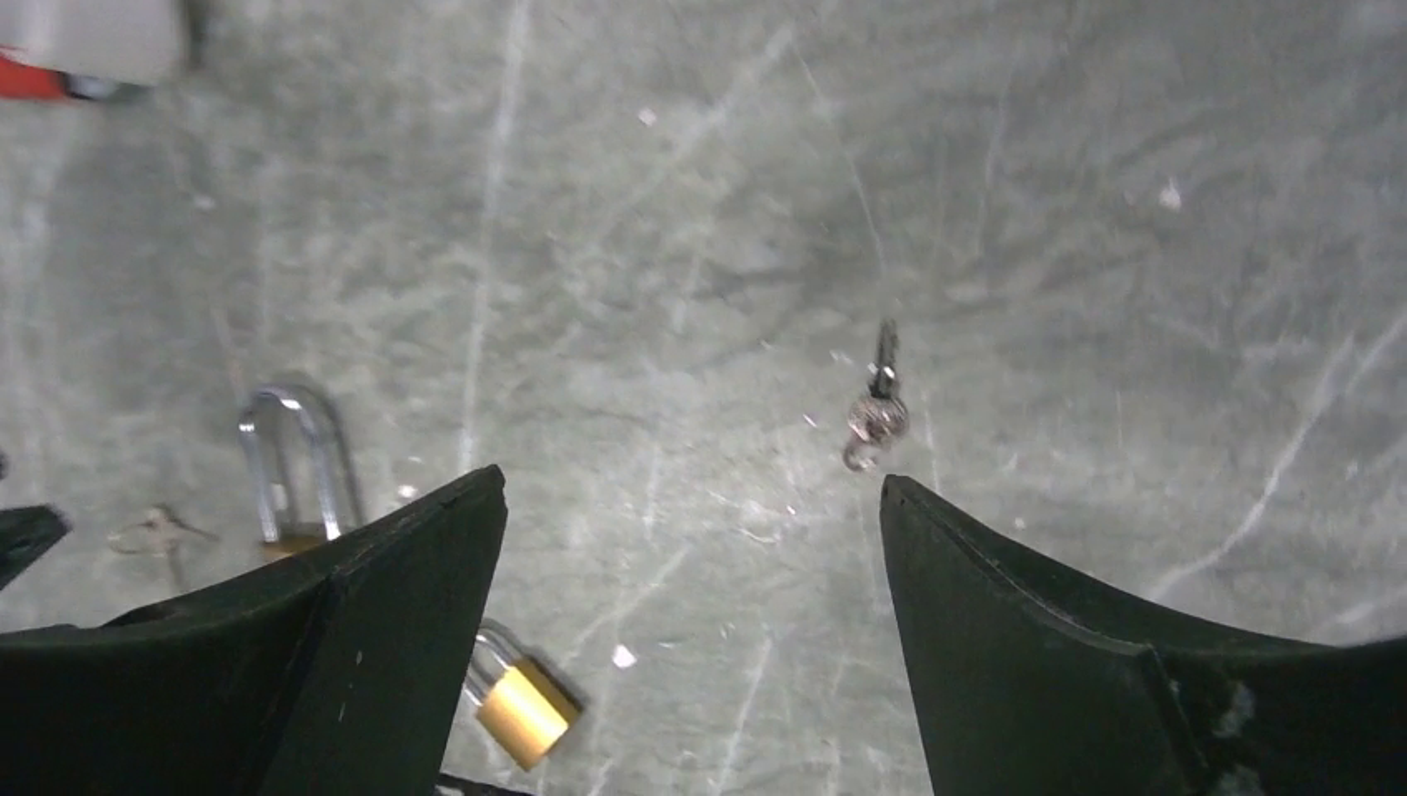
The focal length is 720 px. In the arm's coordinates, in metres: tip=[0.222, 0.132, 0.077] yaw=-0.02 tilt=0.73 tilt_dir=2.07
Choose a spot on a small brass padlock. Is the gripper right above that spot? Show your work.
Small brass padlock: at (525, 713)
Where the gripper would land: (794, 404)
Gap right in the picture ≈ -0.098 m
Gap up in the picture ≈ -0.127 m
Picture right, in the arm's axes = (cos(yaw), sin(yaw)) = (cos(-0.02), sin(-0.02)) = (1.000, -0.020)
Picture up, in the arm's axes = (-sin(yaw), cos(yaw)) = (0.020, 1.000)
Move = gap right × picture right + gap up × picture up = -0.098 × (1.000, -0.020) + (-0.127) × (0.020, 1.000) = (-0.101, -0.125) m
Goal = tip + move = (0.222, 0.132) + (-0.101, -0.125) = (0.121, 0.007) m
Length of the move = √((-0.101)² + (-0.125)²) = 0.161 m
Lined up (within 0.02 m)? 0.161 ≥ 0.02, so no
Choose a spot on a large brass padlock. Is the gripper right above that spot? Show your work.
Large brass padlock: at (296, 398)
Where the gripper would land: (794, 404)
Gap right in the picture ≈ -0.207 m
Gap up in the picture ≈ -0.017 m
Picture right, in the arm's axes = (cos(yaw), sin(yaw)) = (cos(-0.02), sin(-0.02)) = (1.000, -0.020)
Picture up, in the arm's axes = (-sin(yaw), cos(yaw)) = (0.020, 1.000)
Move = gap right × picture right + gap up × picture up = -0.207 × (1.000, -0.020) + (-0.017) × (0.020, 1.000) = (-0.207, -0.013) m
Goal = tip + move = (0.222, 0.132) + (-0.207, -0.013) = (0.015, 0.119) m
Length of the move = √((-0.207)² + (-0.013)²) = 0.207 m
Lined up (within 0.02 m)? 0.207 ≥ 0.02, so no
